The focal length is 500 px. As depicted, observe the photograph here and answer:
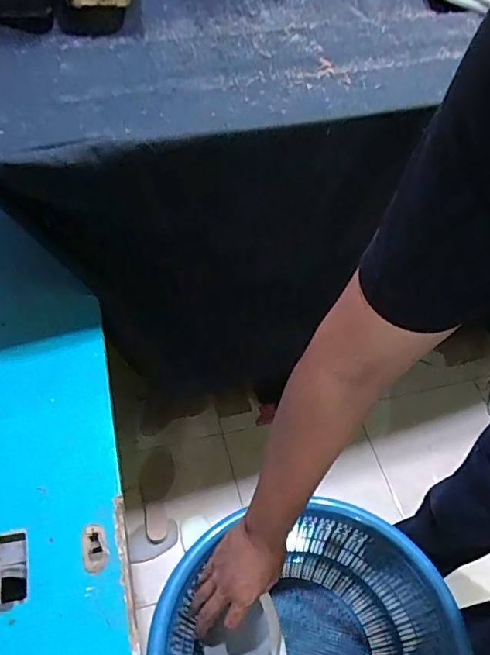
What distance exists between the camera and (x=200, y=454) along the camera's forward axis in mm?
1315

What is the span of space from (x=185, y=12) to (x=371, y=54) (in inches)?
11.45

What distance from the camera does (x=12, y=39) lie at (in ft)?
2.553

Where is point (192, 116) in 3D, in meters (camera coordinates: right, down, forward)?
(-0.064, -0.250, 0.685)

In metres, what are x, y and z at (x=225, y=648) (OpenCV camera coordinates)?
(-0.026, 0.421, 0.588)

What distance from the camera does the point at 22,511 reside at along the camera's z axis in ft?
2.013

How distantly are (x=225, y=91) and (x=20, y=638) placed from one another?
2.362ft

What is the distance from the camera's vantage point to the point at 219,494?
1.205m

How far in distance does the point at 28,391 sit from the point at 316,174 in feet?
1.741

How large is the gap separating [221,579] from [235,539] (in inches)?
1.99

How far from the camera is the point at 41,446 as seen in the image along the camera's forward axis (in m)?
0.674

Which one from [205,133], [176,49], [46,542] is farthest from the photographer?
[176,49]

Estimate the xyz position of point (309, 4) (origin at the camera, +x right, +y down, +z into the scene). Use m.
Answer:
(0.102, -0.486, 0.887)

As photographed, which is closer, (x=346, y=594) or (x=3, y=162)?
(x=3, y=162)

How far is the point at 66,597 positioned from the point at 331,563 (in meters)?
0.387

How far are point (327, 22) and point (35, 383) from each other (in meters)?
0.691

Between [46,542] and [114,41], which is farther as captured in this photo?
[114,41]

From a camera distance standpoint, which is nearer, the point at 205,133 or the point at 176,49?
the point at 205,133

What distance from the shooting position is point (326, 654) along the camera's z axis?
0.681 meters

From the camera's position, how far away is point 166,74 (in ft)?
2.417

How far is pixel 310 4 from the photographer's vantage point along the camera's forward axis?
2.916ft

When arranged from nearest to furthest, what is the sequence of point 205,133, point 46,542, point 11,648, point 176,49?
point 11,648, point 46,542, point 205,133, point 176,49

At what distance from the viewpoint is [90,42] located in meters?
0.799
